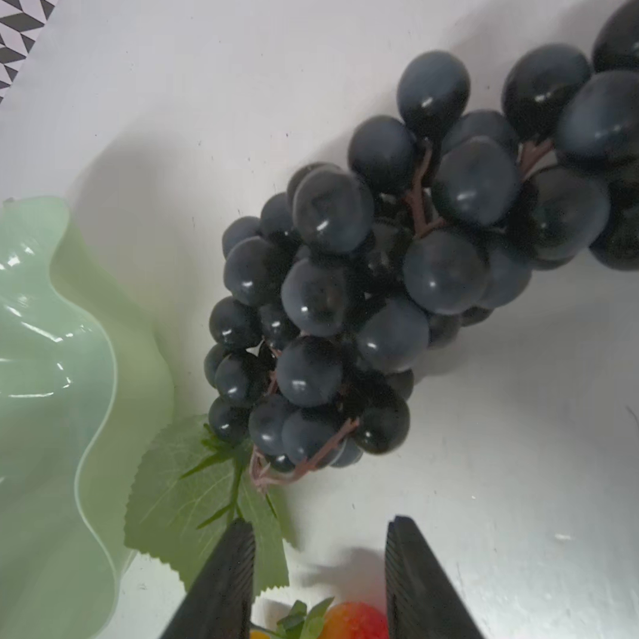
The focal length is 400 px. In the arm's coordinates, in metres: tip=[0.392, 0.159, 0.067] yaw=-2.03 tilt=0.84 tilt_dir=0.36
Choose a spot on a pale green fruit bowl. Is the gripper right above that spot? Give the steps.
Pale green fruit bowl: at (31, 404)
Spot straight below the gripper: (392, 475)
Error right in the picture ≈ -0.252 m
Error up in the picture ≈ -0.003 m
Picture right, in the arm's axes = (cos(yaw), sin(yaw)) = (cos(-2.03), sin(-2.03)) = (-0.443, -0.896)
Picture up, in the arm's axes = (-sin(yaw), cos(yaw)) = (0.896, -0.443)
Move = error right · picture right + error up · picture up = -0.252 · (-0.443, -0.896) + (-0.003) · (0.896, -0.443) = (0.109, 0.227) m
Goal = tip + move = (0.392, 0.159) + (0.109, 0.227) = (0.501, 0.386) m
Length of the move = √(0.109² + 0.227²) = 0.252 m
Lined up (within 0.02 m)? 0.252 ≥ 0.02, so no
